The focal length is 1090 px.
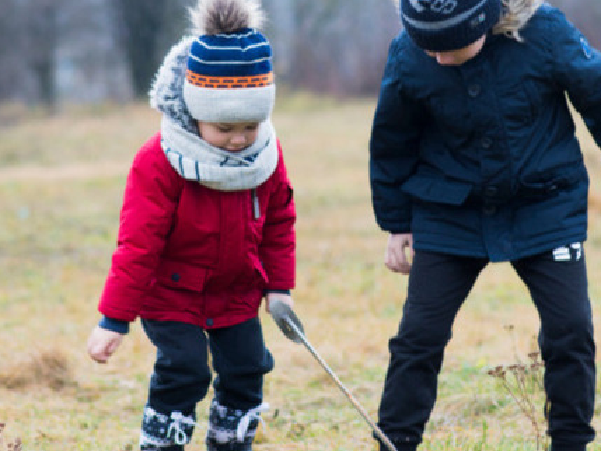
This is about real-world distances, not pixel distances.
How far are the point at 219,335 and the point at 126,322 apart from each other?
35cm

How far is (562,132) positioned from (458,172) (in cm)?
31

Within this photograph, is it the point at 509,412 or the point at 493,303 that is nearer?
the point at 509,412

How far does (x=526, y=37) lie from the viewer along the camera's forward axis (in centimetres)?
280

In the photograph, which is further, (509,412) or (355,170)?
(355,170)

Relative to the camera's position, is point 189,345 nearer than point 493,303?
Yes

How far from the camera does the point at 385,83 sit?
9.57 ft

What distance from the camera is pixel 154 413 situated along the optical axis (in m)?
3.22

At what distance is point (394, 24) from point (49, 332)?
2680 centimetres

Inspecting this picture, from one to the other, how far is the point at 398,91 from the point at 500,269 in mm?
5050

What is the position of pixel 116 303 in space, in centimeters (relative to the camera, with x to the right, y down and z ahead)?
(-49, 21, 297)

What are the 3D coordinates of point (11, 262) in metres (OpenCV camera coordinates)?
(-2.19, 0.28, 8.39)

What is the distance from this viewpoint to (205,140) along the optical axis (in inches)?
118

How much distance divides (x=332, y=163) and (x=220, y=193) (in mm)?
11880

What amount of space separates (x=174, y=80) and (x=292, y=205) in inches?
21.4

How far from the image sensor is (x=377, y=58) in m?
28.0

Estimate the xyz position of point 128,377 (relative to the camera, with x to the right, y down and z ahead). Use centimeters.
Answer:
(-79, 69, 503)

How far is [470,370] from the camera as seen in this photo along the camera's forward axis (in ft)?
15.7

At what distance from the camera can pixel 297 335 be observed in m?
2.97

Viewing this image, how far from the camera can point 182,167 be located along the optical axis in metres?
2.96

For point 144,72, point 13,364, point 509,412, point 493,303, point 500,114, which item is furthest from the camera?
point 144,72

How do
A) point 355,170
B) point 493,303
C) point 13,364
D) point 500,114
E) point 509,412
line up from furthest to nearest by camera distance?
1. point 355,170
2. point 493,303
3. point 13,364
4. point 509,412
5. point 500,114

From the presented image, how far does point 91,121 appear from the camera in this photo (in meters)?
22.8
